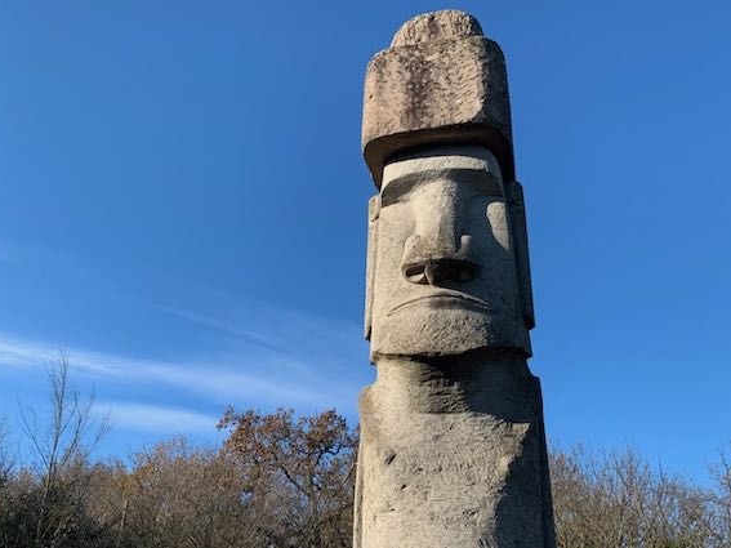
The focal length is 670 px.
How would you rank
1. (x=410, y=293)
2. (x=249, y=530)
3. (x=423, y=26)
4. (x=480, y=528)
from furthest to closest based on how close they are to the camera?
(x=249, y=530), (x=423, y=26), (x=410, y=293), (x=480, y=528)

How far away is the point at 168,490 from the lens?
2088 centimetres

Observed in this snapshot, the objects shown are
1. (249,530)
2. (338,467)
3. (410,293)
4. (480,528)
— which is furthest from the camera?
(338,467)

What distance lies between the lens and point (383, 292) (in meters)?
3.84

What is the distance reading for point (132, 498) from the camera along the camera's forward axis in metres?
21.5

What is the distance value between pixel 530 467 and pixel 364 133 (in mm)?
2328

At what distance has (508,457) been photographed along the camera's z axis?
3.30 m

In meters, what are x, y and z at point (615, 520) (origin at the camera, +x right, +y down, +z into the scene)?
(7.37, 7.25, 19.60)

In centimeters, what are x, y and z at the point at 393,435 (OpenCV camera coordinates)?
(15, 85, 353)

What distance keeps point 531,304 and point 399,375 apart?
98 centimetres

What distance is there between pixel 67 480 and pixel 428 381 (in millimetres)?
15658

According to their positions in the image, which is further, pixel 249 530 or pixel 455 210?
pixel 249 530

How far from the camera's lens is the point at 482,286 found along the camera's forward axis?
12.0 feet

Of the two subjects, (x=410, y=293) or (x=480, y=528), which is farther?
(x=410, y=293)

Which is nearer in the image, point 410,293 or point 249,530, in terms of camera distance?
point 410,293

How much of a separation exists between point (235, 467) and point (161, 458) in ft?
17.5

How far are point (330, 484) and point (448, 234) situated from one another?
22.0 meters

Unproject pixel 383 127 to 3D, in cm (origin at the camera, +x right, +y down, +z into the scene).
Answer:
(12, -94, 427)

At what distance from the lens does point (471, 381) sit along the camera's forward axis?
355 centimetres

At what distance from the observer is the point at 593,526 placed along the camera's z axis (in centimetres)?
1968

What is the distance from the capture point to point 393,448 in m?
3.47

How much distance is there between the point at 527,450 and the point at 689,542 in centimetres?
1868

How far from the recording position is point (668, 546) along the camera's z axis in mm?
18691
